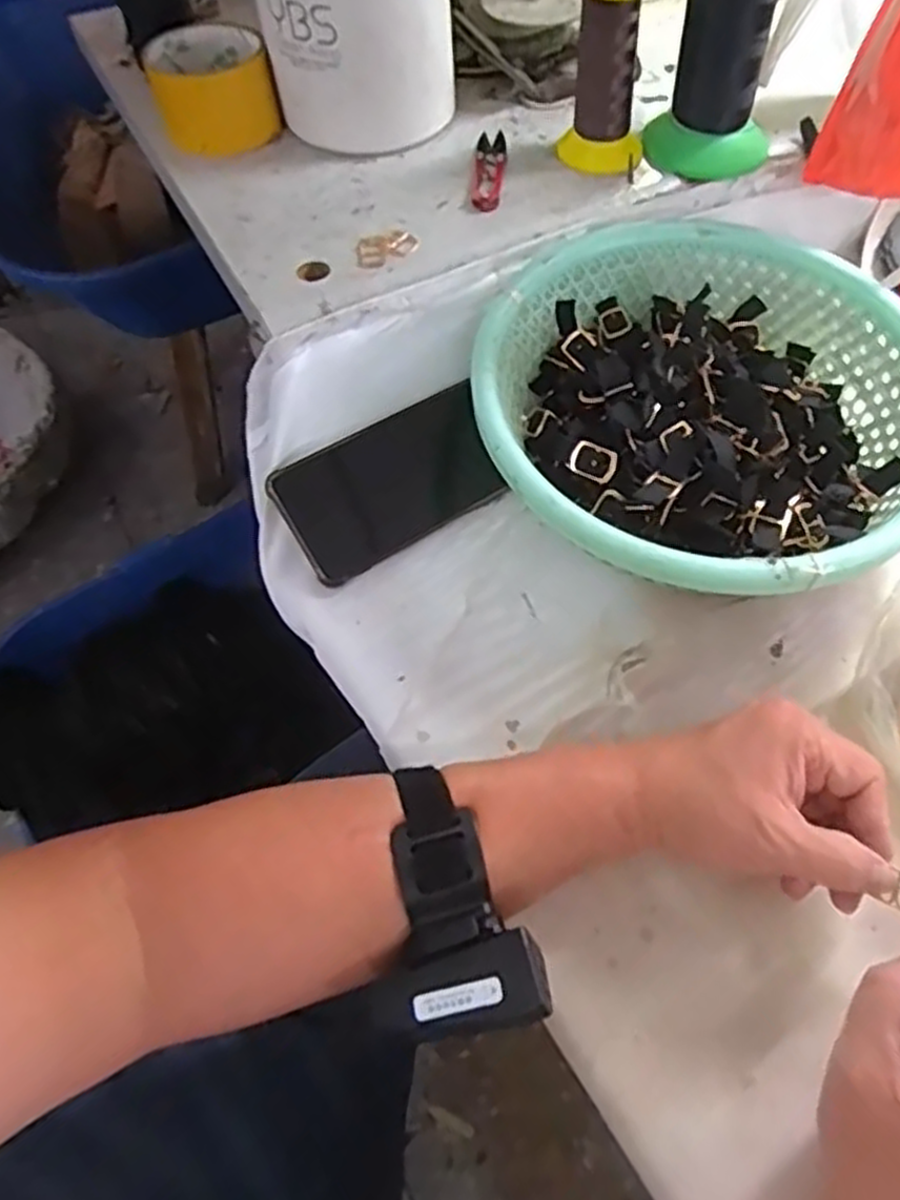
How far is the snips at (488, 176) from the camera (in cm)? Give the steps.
Endpoints: (497, 130), (487, 212)
Physical size ≈ 5.8 cm
Apparent size = √((497 − 487)² + (212 − 130)²) = 83 px
Focal length ≈ 790 px
Distance = focal length × physical size / apparent size = 790 × 5.8 / 83 = 55.2 cm
